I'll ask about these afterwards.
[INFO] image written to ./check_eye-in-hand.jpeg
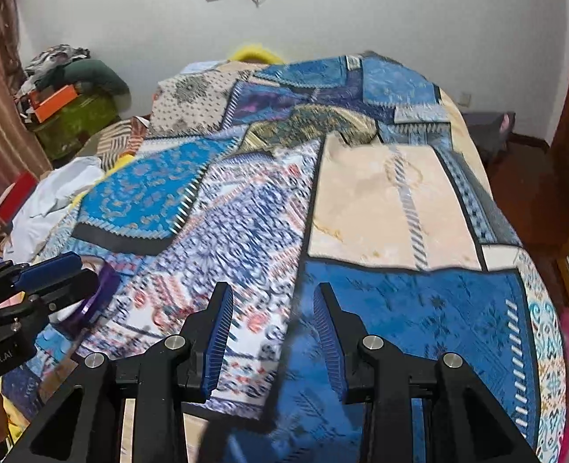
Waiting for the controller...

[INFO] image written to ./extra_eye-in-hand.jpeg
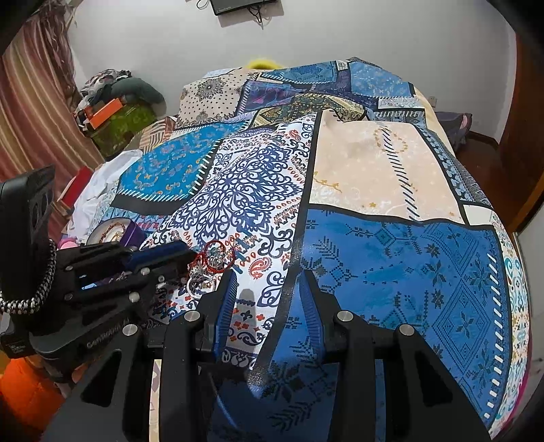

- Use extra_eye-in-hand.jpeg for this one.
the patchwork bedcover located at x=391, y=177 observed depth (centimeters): 19
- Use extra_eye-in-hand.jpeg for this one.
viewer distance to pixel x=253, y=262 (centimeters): 15
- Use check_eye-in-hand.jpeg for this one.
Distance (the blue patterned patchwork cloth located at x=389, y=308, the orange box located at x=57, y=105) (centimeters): 177
